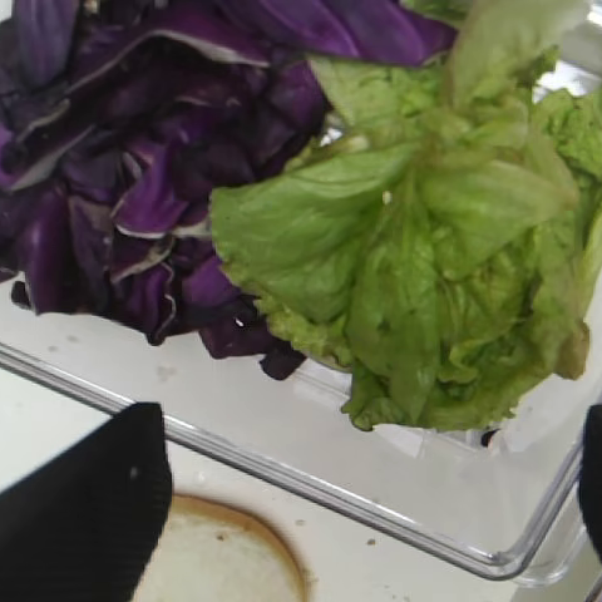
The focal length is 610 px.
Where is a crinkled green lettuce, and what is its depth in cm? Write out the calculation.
Pixel: (427, 251)
Endpoints: (297, 347), (583, 96)
Size in pixels = sqrt((583 - 297)^2 + (347 - 96)^2) = 381 px
True size: about 10.8 cm
Depth = focal length * true size / size in pixels = 610 * 10.8 / 381 = 17.3 cm
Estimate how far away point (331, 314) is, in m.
0.178
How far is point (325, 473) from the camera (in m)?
0.213
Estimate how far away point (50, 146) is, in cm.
16.8
